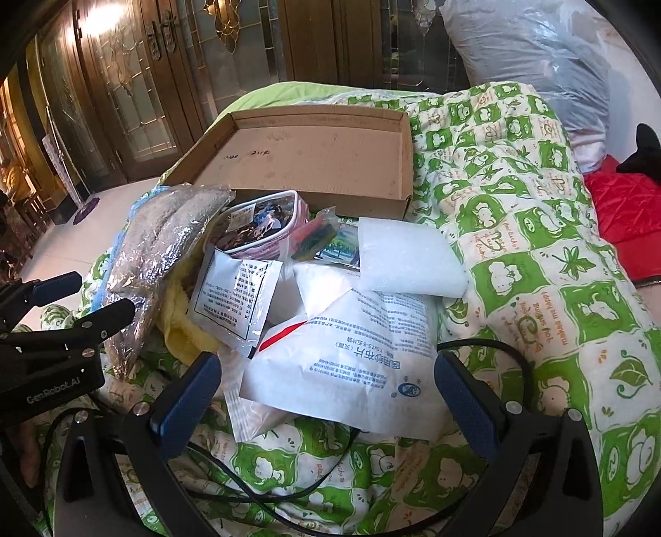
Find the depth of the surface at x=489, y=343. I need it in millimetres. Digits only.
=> 120
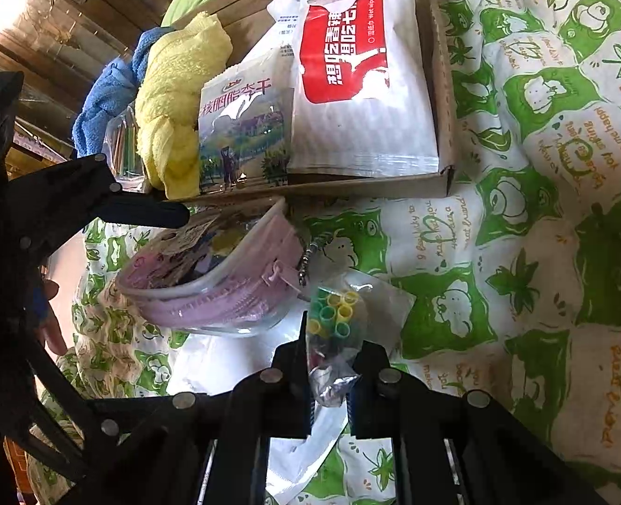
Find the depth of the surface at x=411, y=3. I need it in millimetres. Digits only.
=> 81
